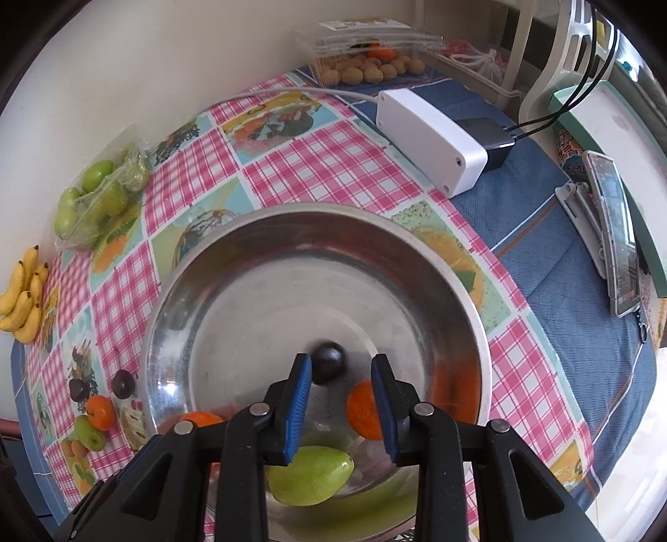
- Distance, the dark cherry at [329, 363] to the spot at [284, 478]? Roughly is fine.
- 8 centimetres.
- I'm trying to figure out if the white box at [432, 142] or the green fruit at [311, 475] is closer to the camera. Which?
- The green fruit.
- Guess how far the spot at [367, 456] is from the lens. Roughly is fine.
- 15 centimetres.
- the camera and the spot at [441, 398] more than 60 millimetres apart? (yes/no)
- Yes.
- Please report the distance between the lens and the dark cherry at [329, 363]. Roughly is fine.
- 16 centimetres.
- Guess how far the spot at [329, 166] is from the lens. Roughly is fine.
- 21 centimetres.
